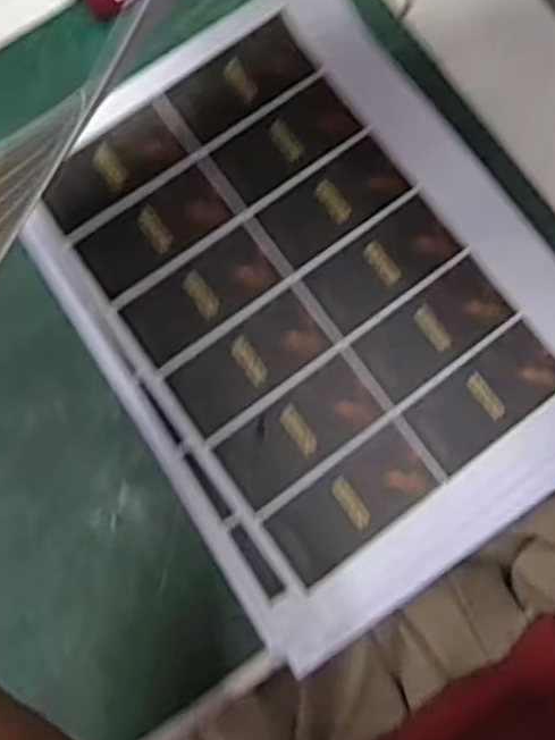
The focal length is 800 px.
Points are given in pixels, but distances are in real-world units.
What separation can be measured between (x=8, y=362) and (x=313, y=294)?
0.207 meters

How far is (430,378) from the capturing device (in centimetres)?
46.8

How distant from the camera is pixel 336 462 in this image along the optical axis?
18.42 inches

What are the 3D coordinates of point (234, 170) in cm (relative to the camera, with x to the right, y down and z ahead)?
(-2.7, -12.3, 48.3)

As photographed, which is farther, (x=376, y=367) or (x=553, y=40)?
(x=553, y=40)

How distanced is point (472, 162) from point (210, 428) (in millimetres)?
224

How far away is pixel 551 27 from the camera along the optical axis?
53.4cm

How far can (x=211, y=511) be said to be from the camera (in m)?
0.469

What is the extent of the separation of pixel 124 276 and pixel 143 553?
0.176m

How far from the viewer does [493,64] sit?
537 millimetres

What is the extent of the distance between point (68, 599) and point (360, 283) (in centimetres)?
26.4

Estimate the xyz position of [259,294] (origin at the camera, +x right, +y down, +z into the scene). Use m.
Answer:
(-0.011, -0.046, 0.477)

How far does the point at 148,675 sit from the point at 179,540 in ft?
0.260

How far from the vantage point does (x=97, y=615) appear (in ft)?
1.740

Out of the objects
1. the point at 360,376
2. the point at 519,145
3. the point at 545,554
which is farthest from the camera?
the point at 545,554

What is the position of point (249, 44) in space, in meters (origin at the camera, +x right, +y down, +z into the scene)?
(-0.018, -0.204, 0.481)

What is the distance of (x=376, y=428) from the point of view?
0.467 metres

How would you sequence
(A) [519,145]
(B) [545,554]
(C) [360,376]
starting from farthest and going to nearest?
1. (B) [545,554]
2. (A) [519,145]
3. (C) [360,376]

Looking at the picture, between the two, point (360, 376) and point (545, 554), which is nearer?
point (360, 376)

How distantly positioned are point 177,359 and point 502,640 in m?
0.296

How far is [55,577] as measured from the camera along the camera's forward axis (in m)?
0.529

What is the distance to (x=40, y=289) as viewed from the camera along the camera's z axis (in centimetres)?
53.0
